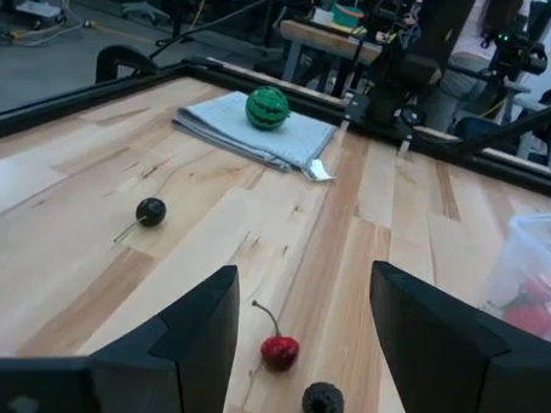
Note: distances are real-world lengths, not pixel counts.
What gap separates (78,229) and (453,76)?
6.546 ft

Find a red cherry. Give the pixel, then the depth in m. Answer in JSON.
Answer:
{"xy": [281, 351], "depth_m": 0.239}

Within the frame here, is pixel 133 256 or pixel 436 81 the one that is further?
pixel 436 81

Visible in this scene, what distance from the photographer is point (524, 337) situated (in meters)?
0.07

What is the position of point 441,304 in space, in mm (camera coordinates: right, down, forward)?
(33, 20, 79)

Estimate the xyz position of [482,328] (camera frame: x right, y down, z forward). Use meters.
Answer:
(0.036, 0.021, 0.068)

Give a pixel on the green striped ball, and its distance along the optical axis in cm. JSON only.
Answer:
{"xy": [268, 108], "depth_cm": 53.8}

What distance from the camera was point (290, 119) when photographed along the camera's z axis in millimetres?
620

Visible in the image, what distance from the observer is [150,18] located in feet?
14.44

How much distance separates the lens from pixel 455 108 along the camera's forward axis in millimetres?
2036

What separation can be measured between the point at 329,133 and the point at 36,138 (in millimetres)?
397

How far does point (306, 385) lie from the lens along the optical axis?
23.8 cm

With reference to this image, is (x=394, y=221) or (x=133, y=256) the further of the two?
(x=394, y=221)

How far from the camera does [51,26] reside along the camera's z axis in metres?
3.52

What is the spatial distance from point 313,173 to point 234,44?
12.217 ft

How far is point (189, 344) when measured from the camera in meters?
0.06

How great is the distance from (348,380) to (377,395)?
1.9 centimetres

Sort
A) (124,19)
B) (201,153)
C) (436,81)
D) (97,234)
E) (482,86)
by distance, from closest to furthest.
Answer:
(97,234), (201,153), (436,81), (482,86), (124,19)

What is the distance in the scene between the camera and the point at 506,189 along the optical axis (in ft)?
2.07
